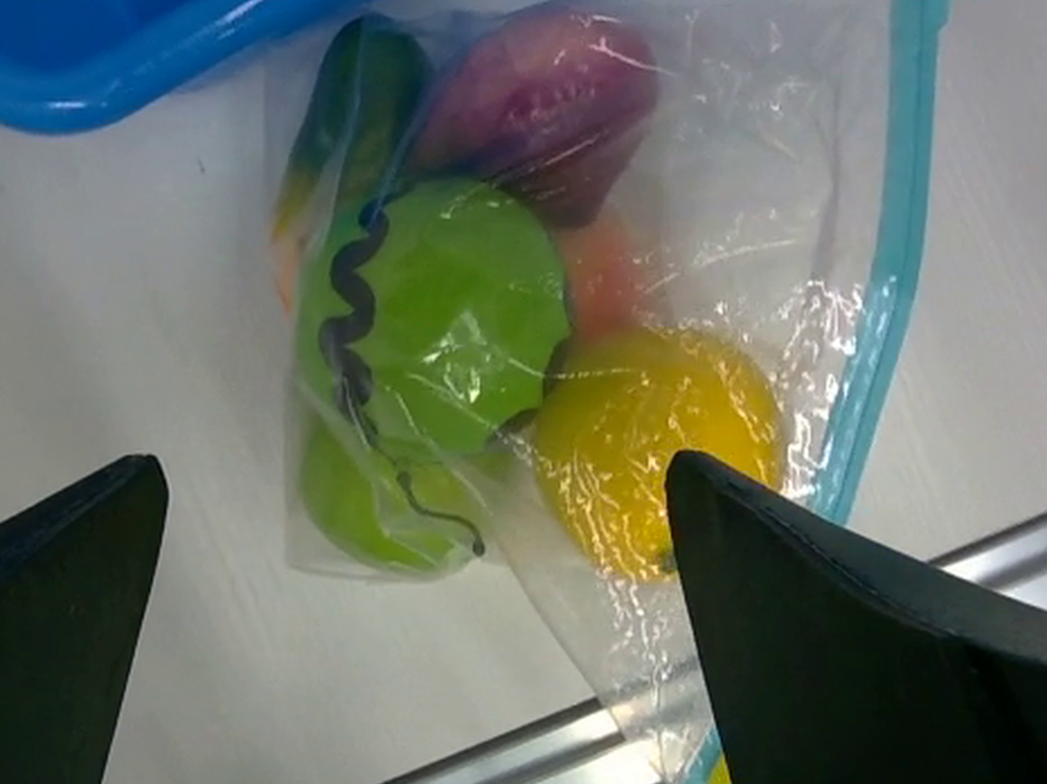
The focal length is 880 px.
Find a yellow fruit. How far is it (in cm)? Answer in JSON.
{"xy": [645, 395], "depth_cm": 25.2}
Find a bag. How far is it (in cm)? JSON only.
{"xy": [593, 237], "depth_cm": 27.5}
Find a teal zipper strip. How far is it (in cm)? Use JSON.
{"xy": [919, 7], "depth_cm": 25.7}
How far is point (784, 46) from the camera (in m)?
0.350
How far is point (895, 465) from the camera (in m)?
0.363
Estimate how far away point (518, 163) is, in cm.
25.4
